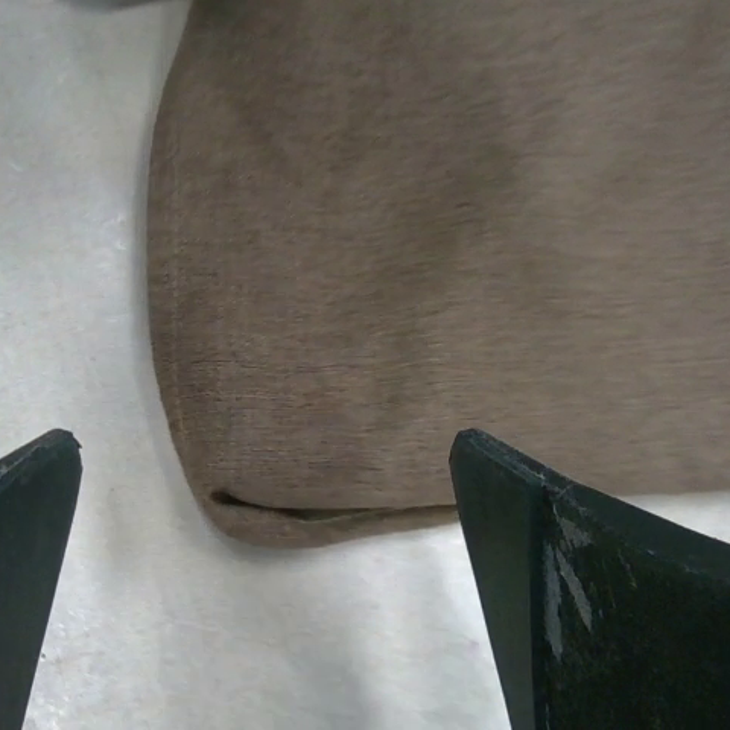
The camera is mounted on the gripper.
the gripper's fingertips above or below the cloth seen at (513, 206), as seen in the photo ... below
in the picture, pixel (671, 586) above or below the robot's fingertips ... below
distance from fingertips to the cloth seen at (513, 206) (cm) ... 13.4
